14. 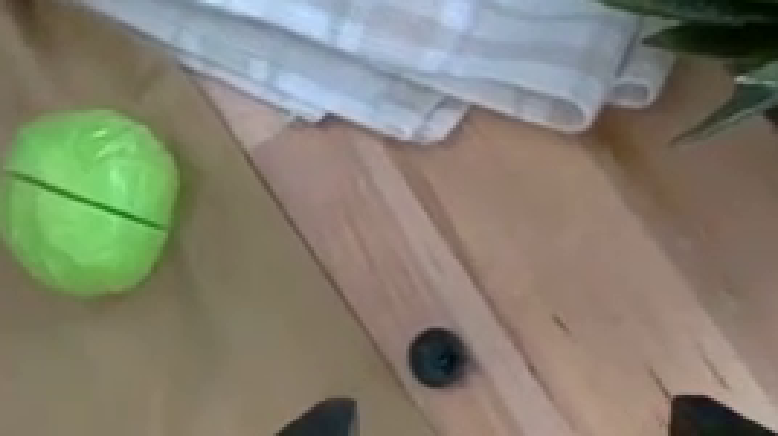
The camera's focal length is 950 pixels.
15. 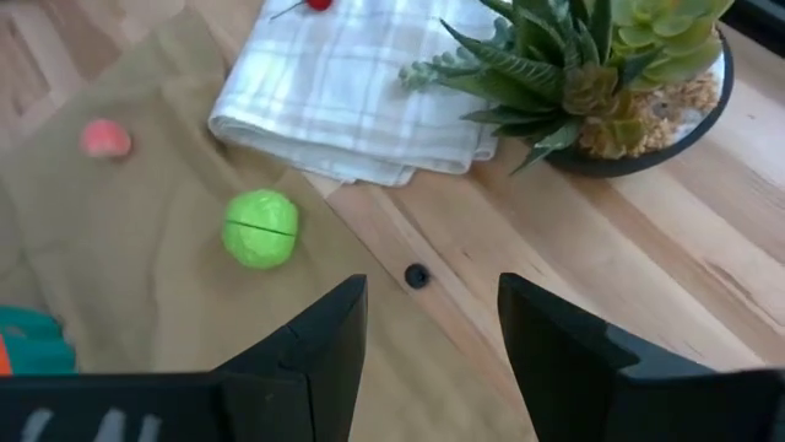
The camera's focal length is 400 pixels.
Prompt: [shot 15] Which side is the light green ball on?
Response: left

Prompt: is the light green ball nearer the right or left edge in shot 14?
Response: left

